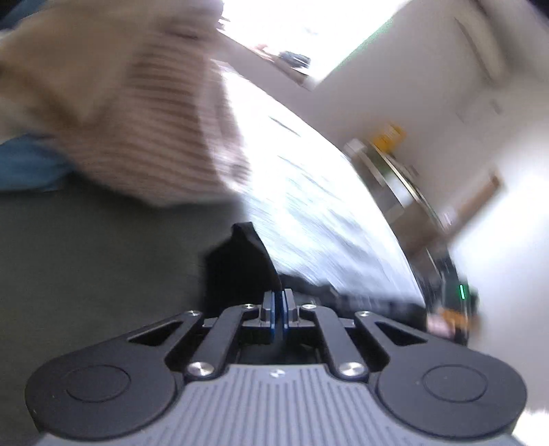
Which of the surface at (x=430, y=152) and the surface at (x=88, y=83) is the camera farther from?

The surface at (x=430, y=152)

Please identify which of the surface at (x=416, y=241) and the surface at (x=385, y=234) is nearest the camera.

The surface at (x=385, y=234)

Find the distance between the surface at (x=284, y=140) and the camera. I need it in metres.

Roughly 0.78 m

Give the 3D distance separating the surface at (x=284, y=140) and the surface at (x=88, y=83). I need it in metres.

Roughly 0.69 m

